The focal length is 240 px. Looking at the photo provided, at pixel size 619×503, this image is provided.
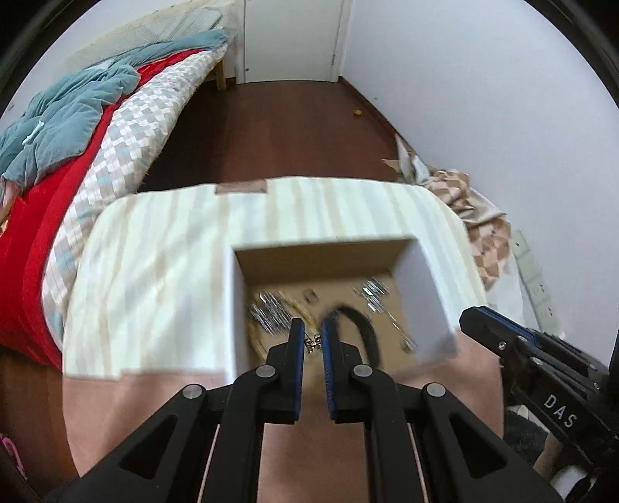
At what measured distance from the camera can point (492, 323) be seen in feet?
0.361

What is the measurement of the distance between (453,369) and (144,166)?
25.15 inches

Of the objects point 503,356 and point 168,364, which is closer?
point 503,356

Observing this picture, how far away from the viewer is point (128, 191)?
1.115 ft

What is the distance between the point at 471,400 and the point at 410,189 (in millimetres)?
324

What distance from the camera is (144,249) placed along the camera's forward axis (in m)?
0.248

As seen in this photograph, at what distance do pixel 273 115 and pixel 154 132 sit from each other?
3.554ft

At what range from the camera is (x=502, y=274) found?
1.989 ft

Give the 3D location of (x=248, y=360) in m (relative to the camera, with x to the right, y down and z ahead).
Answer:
(-0.056, 0.088, 0.196)

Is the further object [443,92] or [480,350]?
[443,92]

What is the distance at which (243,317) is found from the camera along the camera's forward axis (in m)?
0.209

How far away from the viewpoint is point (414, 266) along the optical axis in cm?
22.3

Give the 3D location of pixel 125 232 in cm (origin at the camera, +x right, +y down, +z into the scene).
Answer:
(-26.2, -4.3, 25.7)

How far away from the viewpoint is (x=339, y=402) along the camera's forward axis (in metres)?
0.063

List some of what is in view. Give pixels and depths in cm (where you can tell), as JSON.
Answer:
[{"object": "black band", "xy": [364, 329]}, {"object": "white cardboard box", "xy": [426, 286], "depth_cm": 20.5}, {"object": "striped cream cloth", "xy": [155, 271], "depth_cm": 23.4}, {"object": "pink cloth", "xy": [122, 409]}, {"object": "small silver earring", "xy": [312, 343], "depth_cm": 22.2}]

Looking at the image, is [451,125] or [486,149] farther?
[451,125]

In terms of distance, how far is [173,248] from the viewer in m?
0.252

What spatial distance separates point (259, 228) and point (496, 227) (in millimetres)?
722
